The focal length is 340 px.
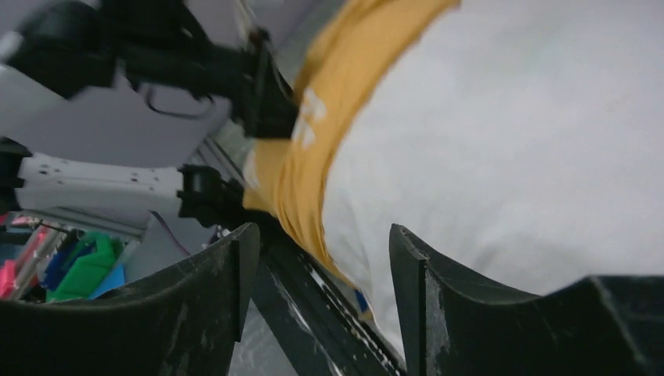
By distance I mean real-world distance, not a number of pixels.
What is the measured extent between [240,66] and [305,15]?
54.2 cm

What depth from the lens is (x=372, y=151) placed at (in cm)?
29.1

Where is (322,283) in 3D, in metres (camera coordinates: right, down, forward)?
(-0.024, 0.147, 0.517)

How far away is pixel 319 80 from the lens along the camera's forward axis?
35.6cm

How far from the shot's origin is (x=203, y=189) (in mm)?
544

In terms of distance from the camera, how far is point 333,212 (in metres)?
0.313

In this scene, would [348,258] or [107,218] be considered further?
[107,218]

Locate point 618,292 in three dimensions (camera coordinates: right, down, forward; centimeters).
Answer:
(2.8, 1.0, 3.3)

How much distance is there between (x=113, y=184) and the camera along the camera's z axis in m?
0.483

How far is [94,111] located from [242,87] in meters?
0.511

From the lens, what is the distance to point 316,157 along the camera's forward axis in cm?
33.4

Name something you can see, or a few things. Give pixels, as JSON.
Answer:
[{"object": "white pillow", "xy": [532, 141]}]

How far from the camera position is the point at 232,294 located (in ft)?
0.343

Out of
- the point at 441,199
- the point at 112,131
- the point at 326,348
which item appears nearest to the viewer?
the point at 441,199

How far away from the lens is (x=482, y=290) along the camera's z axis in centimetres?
7.1

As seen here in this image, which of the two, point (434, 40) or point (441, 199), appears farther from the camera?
point (434, 40)

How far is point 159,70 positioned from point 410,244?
0.334 metres

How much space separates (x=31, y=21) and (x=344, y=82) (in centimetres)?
28.8
